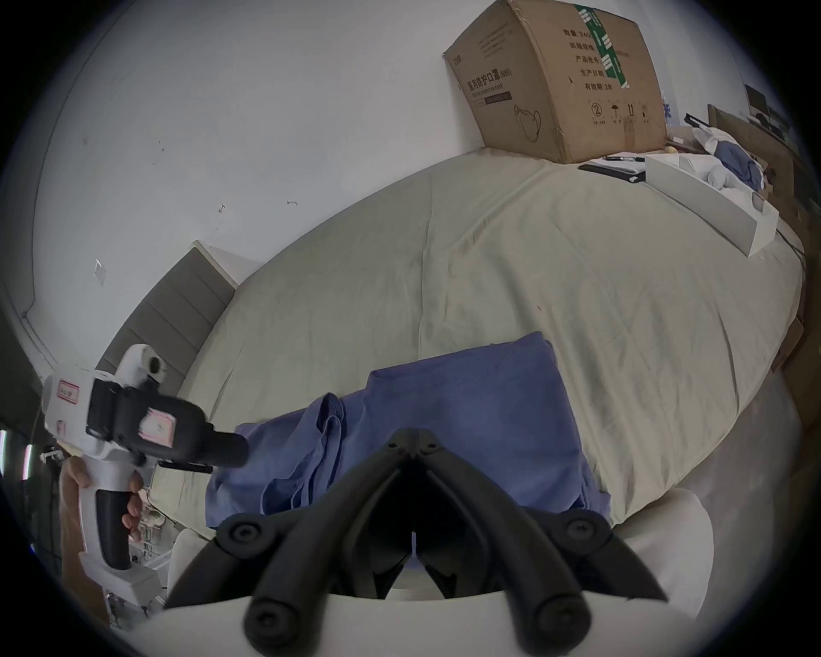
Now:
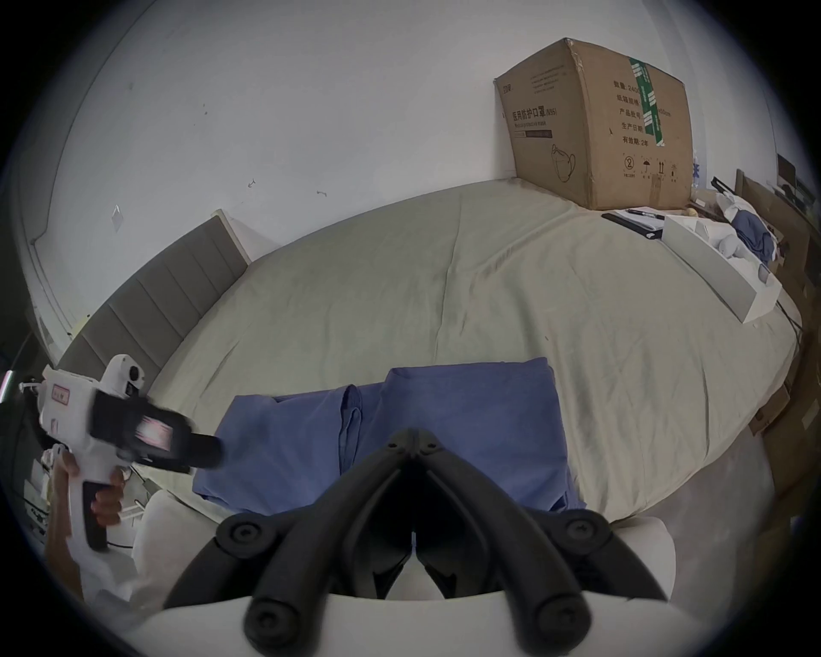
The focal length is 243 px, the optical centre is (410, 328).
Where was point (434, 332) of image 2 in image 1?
[416, 323]
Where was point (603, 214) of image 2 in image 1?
[580, 166]
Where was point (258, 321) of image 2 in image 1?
[247, 344]
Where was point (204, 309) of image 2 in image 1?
[199, 342]
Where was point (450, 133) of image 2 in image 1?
[409, 116]
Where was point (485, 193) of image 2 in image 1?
[456, 169]
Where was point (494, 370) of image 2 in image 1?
[482, 356]
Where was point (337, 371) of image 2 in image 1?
[323, 381]
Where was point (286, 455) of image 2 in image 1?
[284, 479]
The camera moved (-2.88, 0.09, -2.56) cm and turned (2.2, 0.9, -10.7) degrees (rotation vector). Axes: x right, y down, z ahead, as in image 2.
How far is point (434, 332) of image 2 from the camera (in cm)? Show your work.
Same point in image 1: (416, 323)
Lens distortion: small
Without the rotation = (416, 323) rotated by (-2.2, -0.9, 10.7) degrees = (412, 333)
Parallax in x = 412 − 434 = -22 px
Pixels from centre = 412 − 410 = 2 px
Depth = (focal length × move right − pixels from centre × move ahead) / parallax = (243 × (-2.88) − 2 × (-2.56)) / (-22) = (-699.84 − (-5.12)) / (-22) = -694.72 / (-22) = 31.6 cm
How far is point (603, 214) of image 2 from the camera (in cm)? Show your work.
Same point in image 1: (580, 166)
Lens distortion: too large to triangulate
Depth by eye ≈ 45.2 cm
